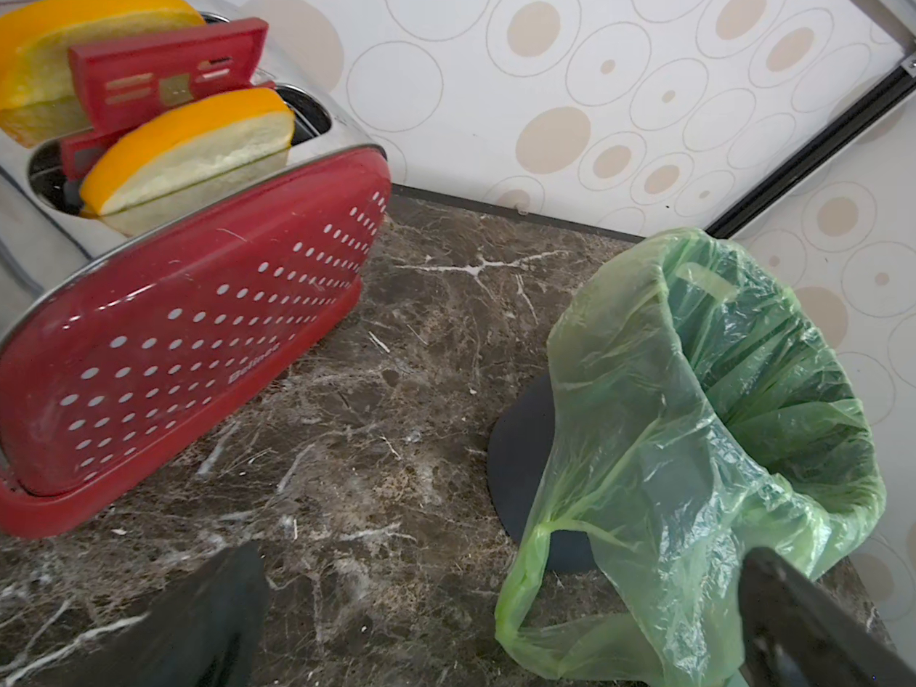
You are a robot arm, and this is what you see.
Compared with the jaws, the toaster seen at (63, 340) is off to the left.
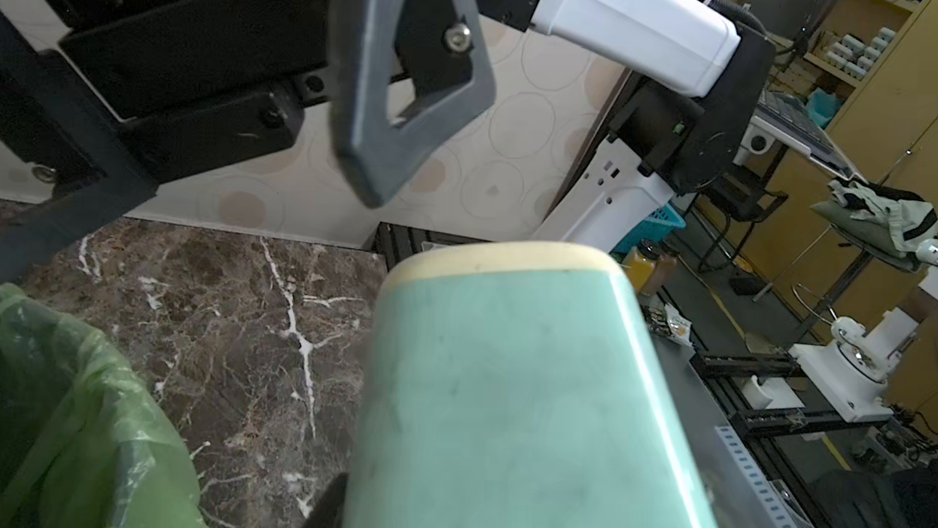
Compared with the jaws, the green bag seen at (2, 474) is off to the left.
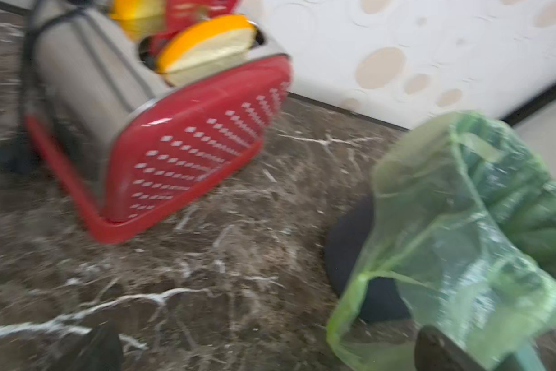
Compared with the jaws, the toaster seen at (137, 143) is off to the left.
